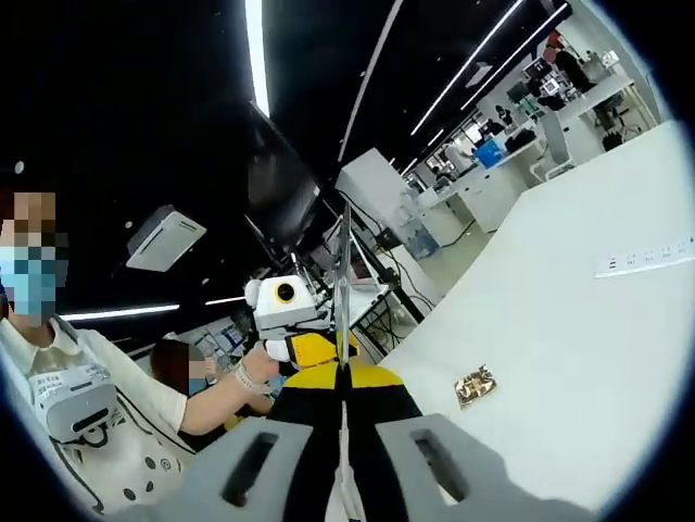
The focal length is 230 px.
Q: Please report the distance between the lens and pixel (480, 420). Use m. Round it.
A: 0.2 metres
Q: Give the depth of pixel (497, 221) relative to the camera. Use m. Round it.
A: 2.3 metres
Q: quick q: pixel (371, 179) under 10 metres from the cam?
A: yep
